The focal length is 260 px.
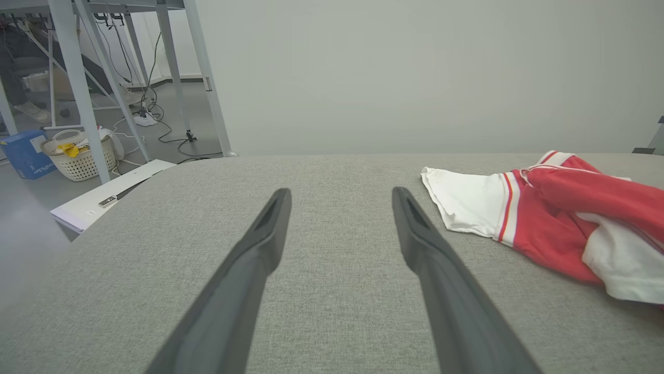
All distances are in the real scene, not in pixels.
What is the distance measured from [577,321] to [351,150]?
20.97 inches

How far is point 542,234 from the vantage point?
22.6cm

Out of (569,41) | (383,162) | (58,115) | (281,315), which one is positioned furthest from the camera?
(58,115)

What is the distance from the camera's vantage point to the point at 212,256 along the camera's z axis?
0.244 metres

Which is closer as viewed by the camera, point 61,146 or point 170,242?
point 170,242

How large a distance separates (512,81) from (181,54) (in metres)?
2.706

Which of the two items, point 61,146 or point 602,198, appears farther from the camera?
point 61,146

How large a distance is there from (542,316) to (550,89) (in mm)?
565

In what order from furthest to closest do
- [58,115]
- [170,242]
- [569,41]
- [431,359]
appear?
[58,115], [569,41], [170,242], [431,359]

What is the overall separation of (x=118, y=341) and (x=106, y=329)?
18 mm

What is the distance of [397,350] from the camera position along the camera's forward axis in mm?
174

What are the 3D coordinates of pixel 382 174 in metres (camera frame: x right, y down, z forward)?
(0.074, -0.005, 0.365)

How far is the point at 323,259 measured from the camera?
0.237 metres

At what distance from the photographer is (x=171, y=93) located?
2175mm

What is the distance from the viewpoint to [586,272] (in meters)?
0.204

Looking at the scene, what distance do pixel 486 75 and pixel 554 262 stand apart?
460mm

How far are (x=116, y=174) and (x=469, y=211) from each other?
1.314m

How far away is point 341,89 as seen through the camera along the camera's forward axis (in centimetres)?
58.4

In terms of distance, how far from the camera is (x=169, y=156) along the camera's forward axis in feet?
3.900

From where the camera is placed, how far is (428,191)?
321 mm

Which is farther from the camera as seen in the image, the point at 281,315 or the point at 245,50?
the point at 245,50

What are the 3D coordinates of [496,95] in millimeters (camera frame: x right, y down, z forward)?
(369, -184, 558)

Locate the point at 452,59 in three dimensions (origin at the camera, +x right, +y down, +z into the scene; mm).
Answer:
(256, -250, 529)
